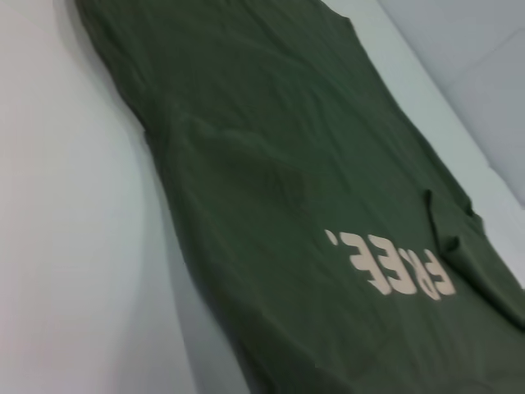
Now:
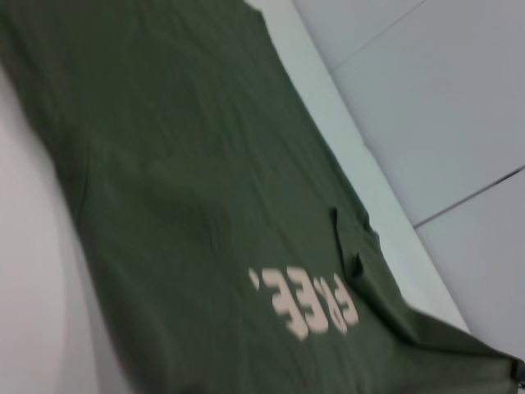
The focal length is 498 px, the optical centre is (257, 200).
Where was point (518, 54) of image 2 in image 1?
out of view
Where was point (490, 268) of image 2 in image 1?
out of view
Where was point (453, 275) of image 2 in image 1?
out of view
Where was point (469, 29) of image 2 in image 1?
out of view
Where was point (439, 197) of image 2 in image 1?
out of view
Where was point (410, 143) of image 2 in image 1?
out of view
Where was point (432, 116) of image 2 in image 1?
out of view
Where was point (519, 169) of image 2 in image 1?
out of view
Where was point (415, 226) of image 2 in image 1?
out of view
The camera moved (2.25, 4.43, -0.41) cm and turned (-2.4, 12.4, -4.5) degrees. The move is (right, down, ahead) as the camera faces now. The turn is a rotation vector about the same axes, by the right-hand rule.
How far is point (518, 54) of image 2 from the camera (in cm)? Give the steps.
Same point in image 1: out of view, so can't triangulate
Depth by eye ~ 89.1 cm
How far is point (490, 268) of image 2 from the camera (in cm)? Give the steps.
Same point in image 1: out of view, so can't triangulate
Depth by eye ~ 86.3 cm
